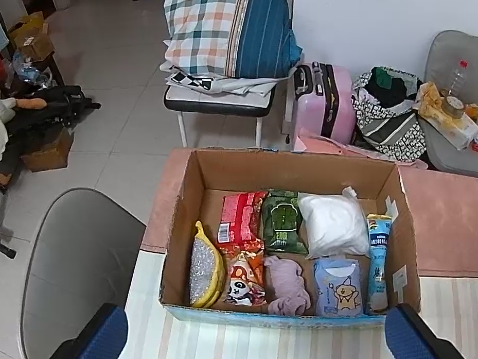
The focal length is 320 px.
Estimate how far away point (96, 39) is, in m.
2.310
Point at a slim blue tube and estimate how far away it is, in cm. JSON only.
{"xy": [378, 259], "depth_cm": 44.1}
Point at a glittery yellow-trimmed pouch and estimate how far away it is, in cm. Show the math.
Position in the image: (204, 270)
Edge pixels: (189, 264), (225, 267)
Size in the image = sqrt((225 - 189)**2 + (267 - 264)**2) = 36 px
Real size ~ 5.2 cm
Distance from the camera = focal length * real size / size in the image = 320 * 5.2 / 36 = 46.2 cm
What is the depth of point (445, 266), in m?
0.483
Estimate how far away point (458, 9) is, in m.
0.844
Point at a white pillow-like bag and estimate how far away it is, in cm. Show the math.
Position in the image: (332, 223)
Edge pixels: (330, 194), (337, 255)
Size in the image = sqrt((337 - 330)**2 + (255 - 194)**2) = 61 px
Real size ~ 9.4 cm
Distance from the camera = focal length * real size / size in the image = 320 * 9.4 / 61 = 49.3 cm
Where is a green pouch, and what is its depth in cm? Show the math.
Position in the image: (283, 221)
Edge pixels: (262, 226), (301, 221)
Size in the image = sqrt((301 - 262)**2 + (226 - 221)**2) = 39 px
Real size ~ 6.2 cm
Distance from the camera = focal length * real size / size in the image = 320 * 6.2 / 39 = 50.9 cm
